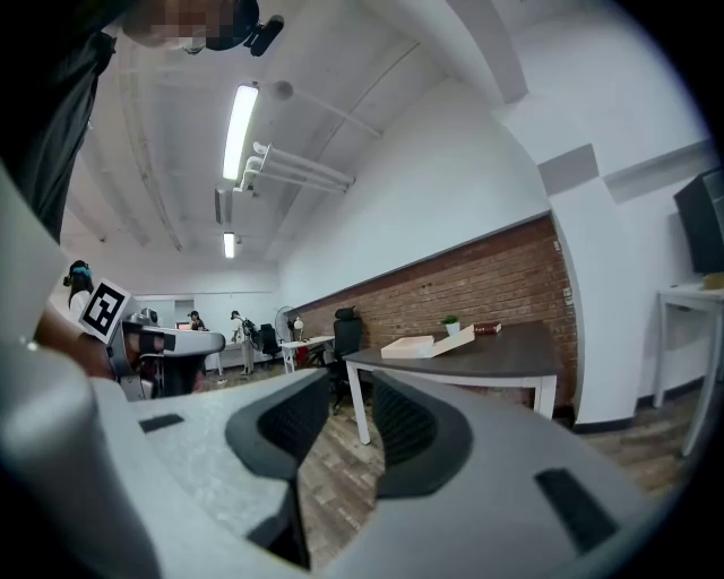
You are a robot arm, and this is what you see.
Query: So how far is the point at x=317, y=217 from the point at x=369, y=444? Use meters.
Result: 3.26 m.
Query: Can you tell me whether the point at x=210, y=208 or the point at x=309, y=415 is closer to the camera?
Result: The point at x=309, y=415.
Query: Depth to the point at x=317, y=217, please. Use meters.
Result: 2.95 m.
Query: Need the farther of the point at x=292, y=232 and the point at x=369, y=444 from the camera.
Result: The point at x=292, y=232.
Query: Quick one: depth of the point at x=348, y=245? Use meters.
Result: 2.24 m.
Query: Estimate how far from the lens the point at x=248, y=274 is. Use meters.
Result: 4.55 m.
